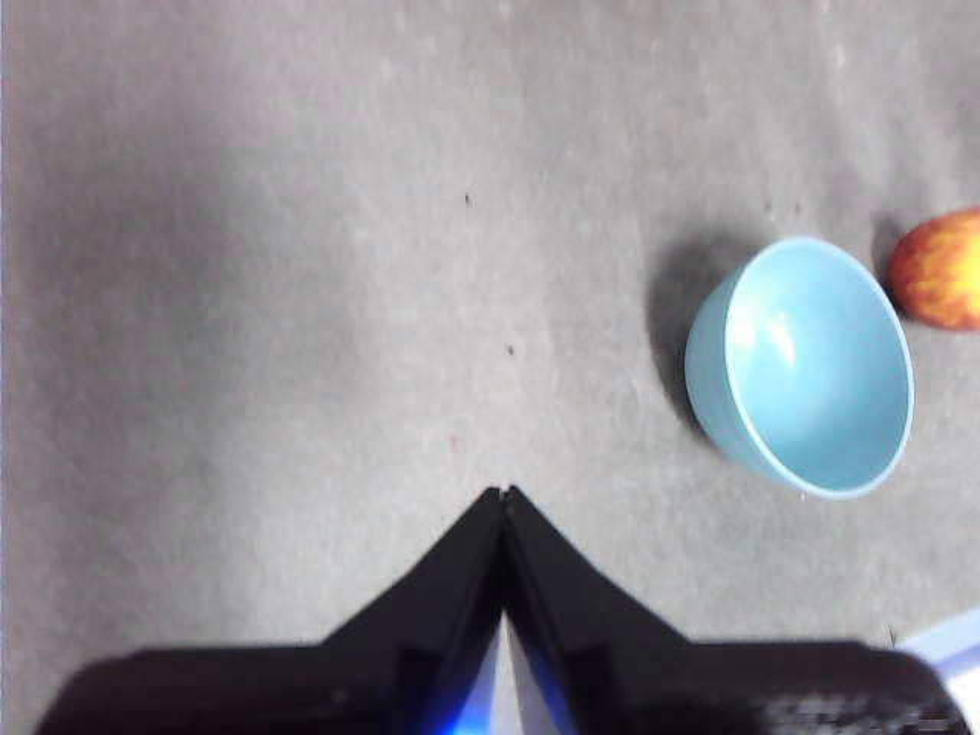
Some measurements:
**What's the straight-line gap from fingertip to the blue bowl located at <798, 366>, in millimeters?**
Approximately 303 millimeters.

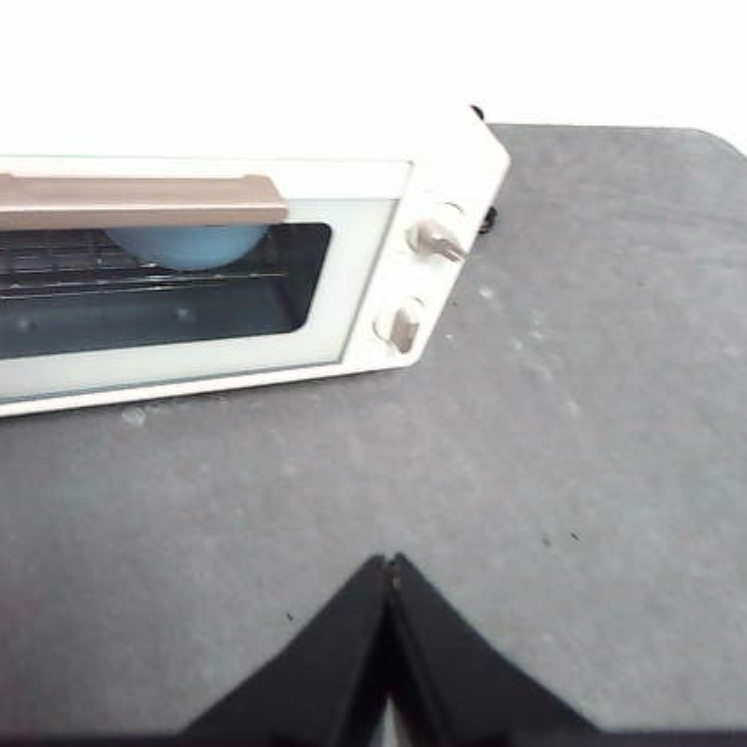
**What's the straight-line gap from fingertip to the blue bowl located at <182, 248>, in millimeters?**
Approximately 354 millimeters.

